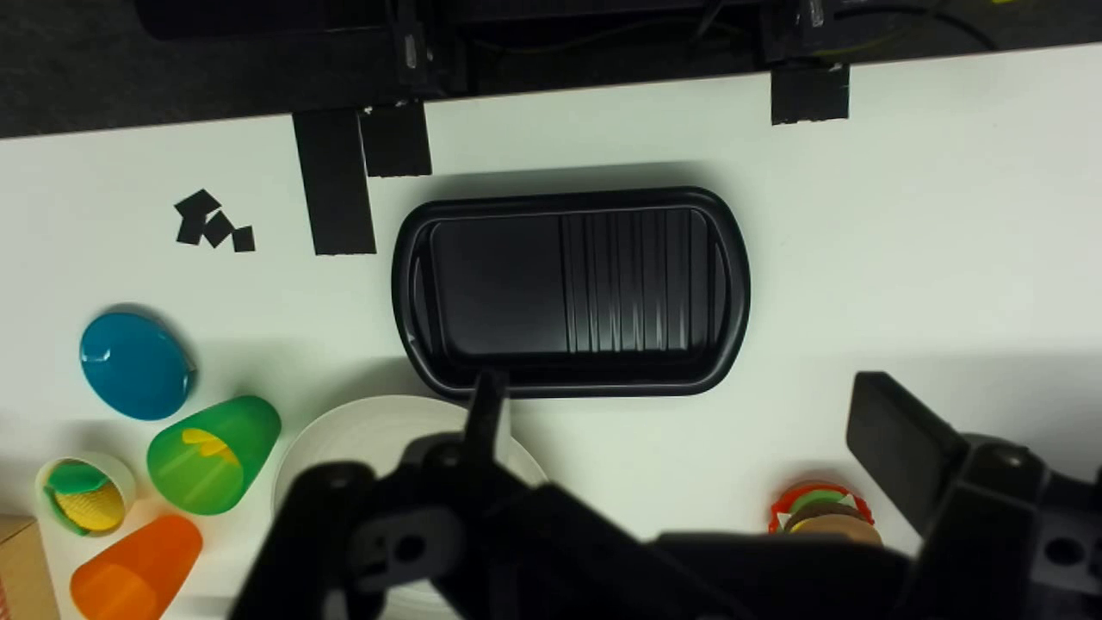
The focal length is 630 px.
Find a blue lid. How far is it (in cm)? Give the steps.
Pixel: (138, 366)
Opposite edges: (94, 319), (177, 410)
Apparent size = √((177 − 94)² + (410 − 319)²) = 123 px
Actual size ≈ 9.9 cm
Distance from the camera = focal length × actual size ÷ apparent size = 630 × 9.9 ÷ 123 = 50.7 cm
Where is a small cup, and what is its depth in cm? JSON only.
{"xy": [86, 492], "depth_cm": 52.7}
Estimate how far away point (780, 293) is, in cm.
46.4
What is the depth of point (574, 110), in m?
0.440
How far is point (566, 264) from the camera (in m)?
0.471
